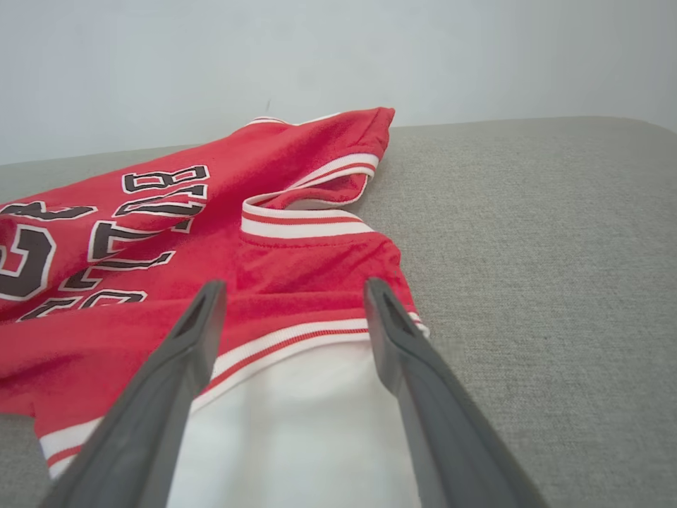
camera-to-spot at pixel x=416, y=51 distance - 0.513 meters
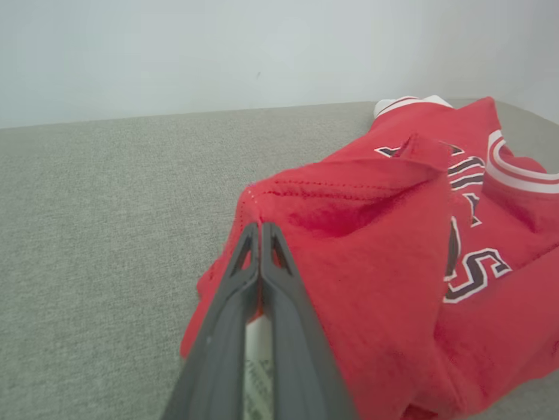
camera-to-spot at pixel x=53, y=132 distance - 0.264 meters
